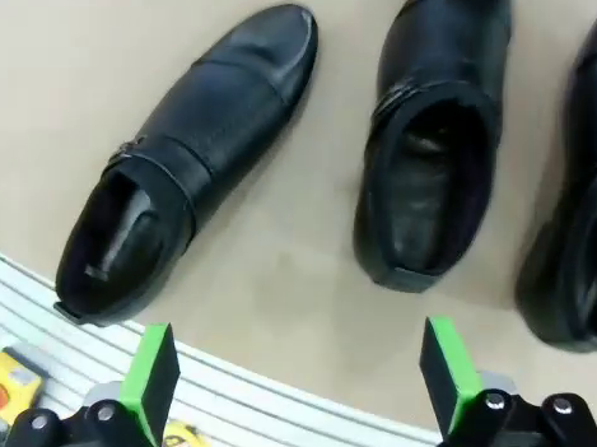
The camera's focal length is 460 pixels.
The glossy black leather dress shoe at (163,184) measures 7.2 cm across.
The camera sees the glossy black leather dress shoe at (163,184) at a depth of 26.3 cm.
